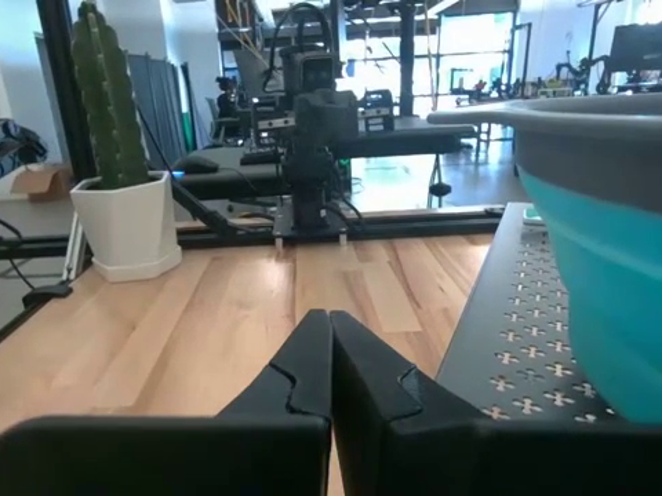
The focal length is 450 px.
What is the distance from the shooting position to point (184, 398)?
376 millimetres

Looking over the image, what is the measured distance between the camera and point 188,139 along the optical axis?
562.3cm

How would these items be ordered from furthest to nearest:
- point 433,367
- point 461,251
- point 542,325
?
point 461,251
point 433,367
point 542,325

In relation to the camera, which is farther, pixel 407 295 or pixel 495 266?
pixel 407 295

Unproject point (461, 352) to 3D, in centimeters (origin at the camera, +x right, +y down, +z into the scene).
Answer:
(4.6, 3.7, 16.3)

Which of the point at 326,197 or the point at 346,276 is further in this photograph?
the point at 326,197

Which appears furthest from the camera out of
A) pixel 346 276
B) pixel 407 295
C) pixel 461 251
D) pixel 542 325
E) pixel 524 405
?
pixel 461 251

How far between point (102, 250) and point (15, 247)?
10.70 inches

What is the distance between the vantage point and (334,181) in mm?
742

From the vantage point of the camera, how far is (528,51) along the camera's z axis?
5059 mm

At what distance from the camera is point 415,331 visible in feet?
1.577

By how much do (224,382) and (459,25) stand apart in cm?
572.6

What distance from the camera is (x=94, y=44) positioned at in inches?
21.72

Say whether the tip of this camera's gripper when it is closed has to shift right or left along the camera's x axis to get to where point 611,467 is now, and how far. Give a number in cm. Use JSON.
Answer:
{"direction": "right", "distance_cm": 2.1}

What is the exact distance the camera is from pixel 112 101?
0.572m

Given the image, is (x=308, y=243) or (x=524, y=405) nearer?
(x=524, y=405)

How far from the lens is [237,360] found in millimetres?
432

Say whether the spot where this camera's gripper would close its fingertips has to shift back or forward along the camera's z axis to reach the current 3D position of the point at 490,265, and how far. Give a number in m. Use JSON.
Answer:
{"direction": "forward", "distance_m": 0.128}

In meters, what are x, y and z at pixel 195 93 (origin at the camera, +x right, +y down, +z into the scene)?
(-1.701, -1.939, 5.460)

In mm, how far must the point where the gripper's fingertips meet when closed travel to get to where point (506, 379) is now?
69

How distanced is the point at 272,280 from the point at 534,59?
5449 millimetres

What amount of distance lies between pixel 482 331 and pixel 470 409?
0.395 feet

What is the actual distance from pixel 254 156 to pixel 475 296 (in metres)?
1.052

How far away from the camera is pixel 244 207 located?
41.76 inches

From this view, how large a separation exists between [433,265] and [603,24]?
210.45 inches

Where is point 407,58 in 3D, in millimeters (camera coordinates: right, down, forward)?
(247, -619, 1487)

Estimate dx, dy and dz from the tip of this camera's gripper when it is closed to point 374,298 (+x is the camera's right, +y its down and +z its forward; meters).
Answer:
(0.051, 0.043, 0.449)
